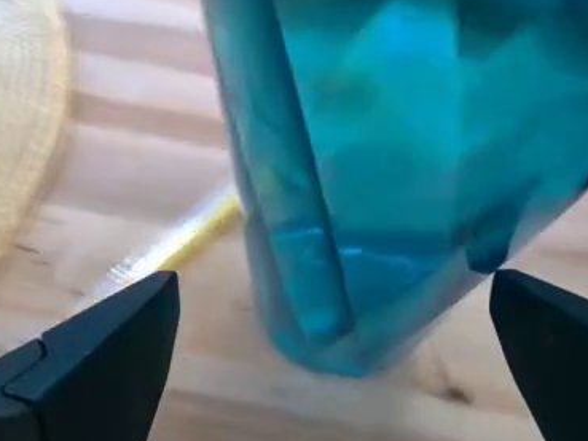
[request] How far into the scene is the yellow stick at (174, 239), counting from the camera in metres?
[reply] The yellow stick at (174, 239) sits about 0.197 m away.
[request] Operator check: the yellow stick at (174, 239) left or right of TCP?
[reply] Left, as far as I can tell.
